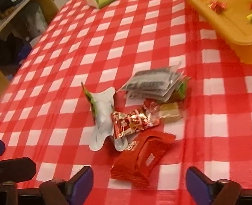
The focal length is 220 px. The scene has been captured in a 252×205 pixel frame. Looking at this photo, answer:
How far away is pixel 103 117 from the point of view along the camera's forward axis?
0.265 metres

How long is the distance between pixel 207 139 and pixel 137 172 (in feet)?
0.263

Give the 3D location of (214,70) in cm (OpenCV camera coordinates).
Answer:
(11.4, -4.3, 26.9)

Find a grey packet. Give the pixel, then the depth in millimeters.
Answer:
[154,85], 251 millimeters

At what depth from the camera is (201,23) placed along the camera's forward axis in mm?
339

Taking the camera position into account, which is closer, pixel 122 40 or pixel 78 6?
pixel 122 40

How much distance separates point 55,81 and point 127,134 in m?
0.223

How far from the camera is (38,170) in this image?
28.5 centimetres

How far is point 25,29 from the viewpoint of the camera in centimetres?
133.1

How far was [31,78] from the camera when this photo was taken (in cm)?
46.9

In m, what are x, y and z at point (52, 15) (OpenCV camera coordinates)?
(-0.459, -0.543, 1.247)

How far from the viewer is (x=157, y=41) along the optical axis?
1.170 ft

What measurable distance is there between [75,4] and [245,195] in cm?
74.4

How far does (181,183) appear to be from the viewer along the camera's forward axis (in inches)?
7.81

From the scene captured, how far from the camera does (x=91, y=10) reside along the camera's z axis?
584 millimetres

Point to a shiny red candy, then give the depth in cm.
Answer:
[132,120], 25.2 cm

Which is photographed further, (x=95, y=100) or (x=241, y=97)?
(x=95, y=100)

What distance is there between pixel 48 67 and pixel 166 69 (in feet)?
0.997

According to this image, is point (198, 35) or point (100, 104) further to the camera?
point (198, 35)

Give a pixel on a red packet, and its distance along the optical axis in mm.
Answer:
[144, 156], 208 mm
